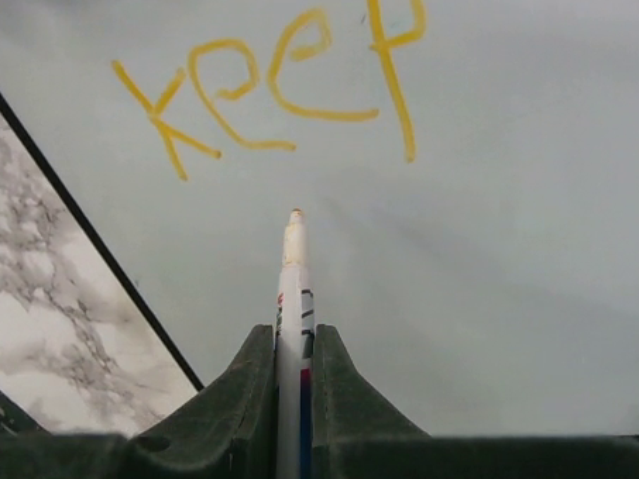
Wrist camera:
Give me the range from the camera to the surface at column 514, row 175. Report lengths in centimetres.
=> 21.9 centimetres
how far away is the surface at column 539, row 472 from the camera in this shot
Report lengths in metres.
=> 0.034 metres
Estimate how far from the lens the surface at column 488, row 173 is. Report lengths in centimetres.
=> 22.0 centimetres
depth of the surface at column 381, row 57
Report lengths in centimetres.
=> 19.7 centimetres
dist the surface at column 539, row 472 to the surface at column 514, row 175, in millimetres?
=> 199 millimetres
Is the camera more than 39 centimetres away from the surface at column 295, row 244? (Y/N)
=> N
